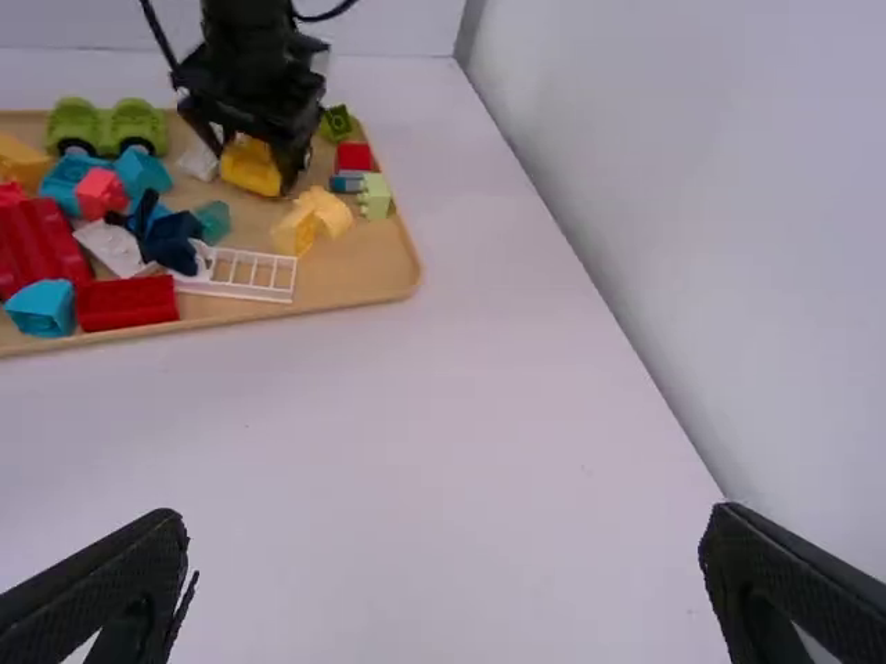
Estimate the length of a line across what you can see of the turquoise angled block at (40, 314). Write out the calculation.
True size ≈ 3.8 cm
Opposite edges: (38, 283), (42, 337)
Apparent size = sqrt((42 - 38)^2 + (337 - 283)^2) = 54 px
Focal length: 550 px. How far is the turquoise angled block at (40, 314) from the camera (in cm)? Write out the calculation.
Depth = focal length * true size / apparent size = 550 * 3.8 / 54 = 38.7 cm
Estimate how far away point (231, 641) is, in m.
0.310
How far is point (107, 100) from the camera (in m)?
0.545
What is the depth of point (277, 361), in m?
0.419
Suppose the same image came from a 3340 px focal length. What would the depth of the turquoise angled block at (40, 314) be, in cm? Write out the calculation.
Depth = focal length * true size / apparent size = 3340 * 3.8 / 54 = 235.0 cm
